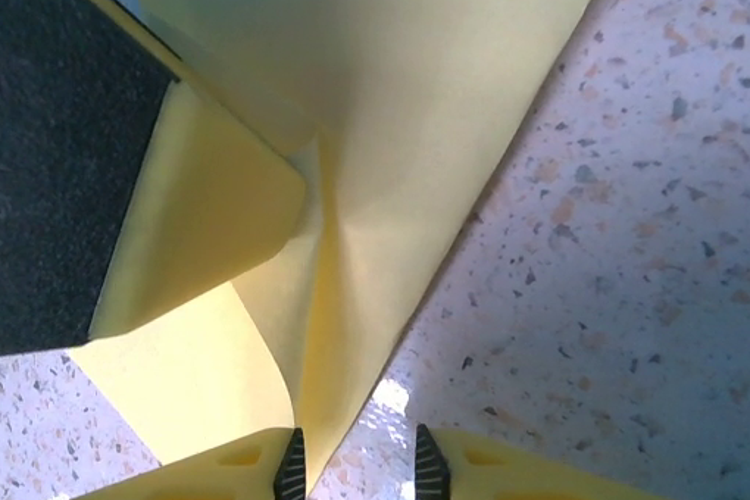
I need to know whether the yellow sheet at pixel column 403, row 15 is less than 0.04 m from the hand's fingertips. No
